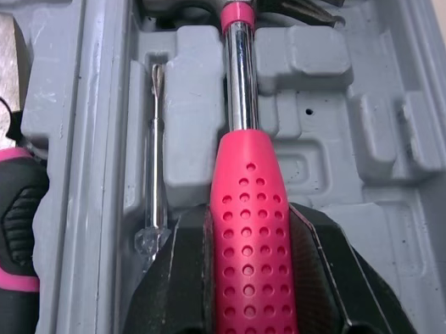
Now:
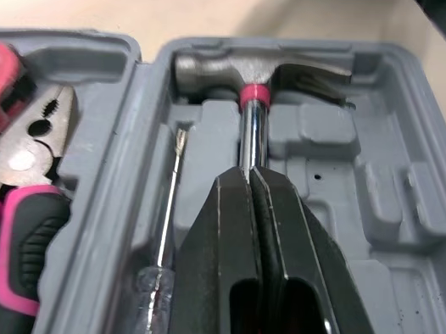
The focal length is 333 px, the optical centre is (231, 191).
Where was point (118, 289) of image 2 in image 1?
[119, 258]
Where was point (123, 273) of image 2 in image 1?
[121, 240]
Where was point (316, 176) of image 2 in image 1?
[308, 111]
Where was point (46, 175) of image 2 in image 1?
[7, 135]
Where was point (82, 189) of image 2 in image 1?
[55, 150]
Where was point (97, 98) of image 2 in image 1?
[47, 30]
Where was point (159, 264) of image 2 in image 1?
[155, 224]
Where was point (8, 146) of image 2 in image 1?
out of view
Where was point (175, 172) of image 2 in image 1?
[156, 119]
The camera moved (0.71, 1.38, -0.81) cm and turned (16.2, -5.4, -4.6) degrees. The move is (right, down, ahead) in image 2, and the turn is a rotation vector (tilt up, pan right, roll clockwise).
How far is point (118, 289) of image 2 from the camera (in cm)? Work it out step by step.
Same point in image 1: (119, 258)
Lens distortion: small
With the camera's turn undone = (119, 258) rotated by (-16.2, 5.4, 4.6) degrees = (135, 352)
Shift in y = 352 − 289 = 63 px
Pixels from centre = 352 − 191 = 161 px
Depth = (focal length × move down − pixels from centre × move ahead) ÷ shift = (333 × 1.38 − 161 × (-0.81)) ÷ 63 = (459.54 − (-130.41)) ÷ 63 = 589.95 ÷ 63 = 9.4 cm
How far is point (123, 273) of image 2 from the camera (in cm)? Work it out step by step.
Same point in image 1: (121, 240)
Lens distortion: small
With the camera's turn undone = (121, 240) rotated by (-16.2, 5.4, 4.6) degrees = (140, 332)
Shift in y = 332 − 273 = 59 px
Pixels from centre = 332 − 191 = 141 px
Depth = (focal length × move down − pixels from centre × move ahead) ÷ shift = (333 × 1.38 − 141 × (-0.81)) ÷ 59 = (459.54 − (-114.21)) ÷ 59 = 573.75 ÷ 59 = 9.7 cm
